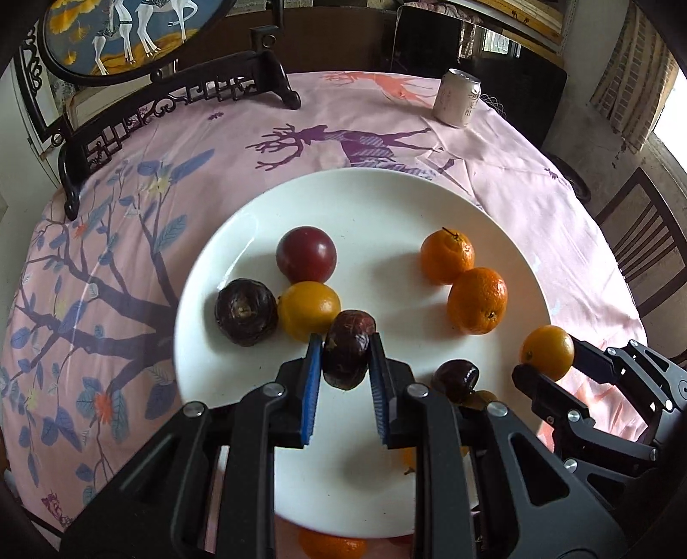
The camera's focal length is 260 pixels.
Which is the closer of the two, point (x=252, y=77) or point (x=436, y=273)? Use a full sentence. Looking at point (x=252, y=77) and point (x=436, y=273), what sits nearer the lens is point (x=436, y=273).
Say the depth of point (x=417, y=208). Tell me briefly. The distance between the lens and point (x=417, y=208) is 21.1 cm.
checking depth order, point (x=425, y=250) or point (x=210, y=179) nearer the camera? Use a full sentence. In this photo, of point (x=425, y=250) and point (x=210, y=179), the one closer to the camera is point (x=425, y=250).
